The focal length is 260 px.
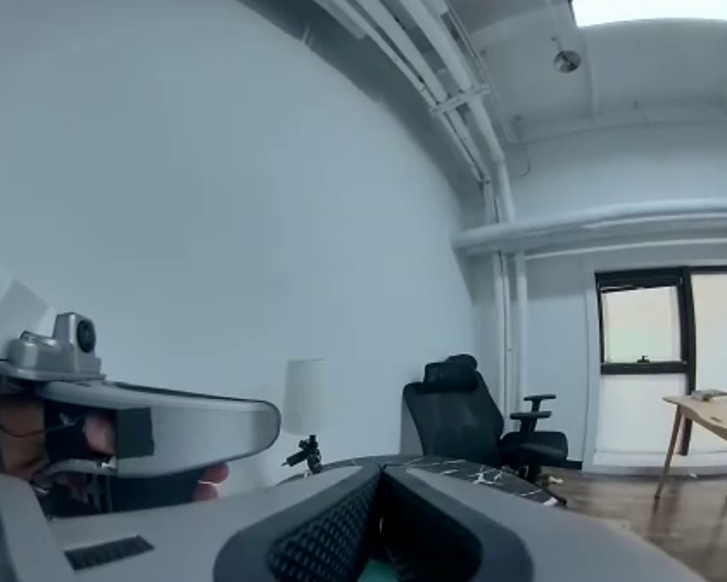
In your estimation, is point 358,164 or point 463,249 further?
point 463,249

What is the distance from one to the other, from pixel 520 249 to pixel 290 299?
2057mm

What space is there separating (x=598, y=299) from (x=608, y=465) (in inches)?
60.93

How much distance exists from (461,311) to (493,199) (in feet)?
3.687

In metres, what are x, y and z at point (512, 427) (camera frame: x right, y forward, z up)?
(1.327, 1.879, -1.195)

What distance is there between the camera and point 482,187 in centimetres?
233.4

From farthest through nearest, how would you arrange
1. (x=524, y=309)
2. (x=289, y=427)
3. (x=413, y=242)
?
(x=524, y=309) > (x=413, y=242) > (x=289, y=427)

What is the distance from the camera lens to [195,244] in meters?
0.700

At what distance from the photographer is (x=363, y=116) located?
56.24 inches

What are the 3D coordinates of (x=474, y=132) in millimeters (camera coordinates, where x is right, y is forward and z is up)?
(938, 2040, 1439)

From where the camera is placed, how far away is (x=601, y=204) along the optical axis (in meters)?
1.715

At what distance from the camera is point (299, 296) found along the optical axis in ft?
3.139

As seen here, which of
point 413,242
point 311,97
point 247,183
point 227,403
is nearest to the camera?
point 227,403

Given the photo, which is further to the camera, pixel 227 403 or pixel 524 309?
pixel 524 309

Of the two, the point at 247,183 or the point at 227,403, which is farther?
the point at 247,183

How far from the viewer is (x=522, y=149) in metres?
2.253

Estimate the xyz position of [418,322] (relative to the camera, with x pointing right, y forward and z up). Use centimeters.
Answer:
(35.0, 160.3, -19.4)

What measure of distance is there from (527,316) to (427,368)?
1.233 m

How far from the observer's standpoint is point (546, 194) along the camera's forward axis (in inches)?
80.83

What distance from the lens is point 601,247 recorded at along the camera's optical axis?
5.892 ft

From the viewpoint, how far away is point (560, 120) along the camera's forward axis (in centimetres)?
202.5

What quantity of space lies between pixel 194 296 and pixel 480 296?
2402mm

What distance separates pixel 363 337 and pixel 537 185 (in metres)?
2.263
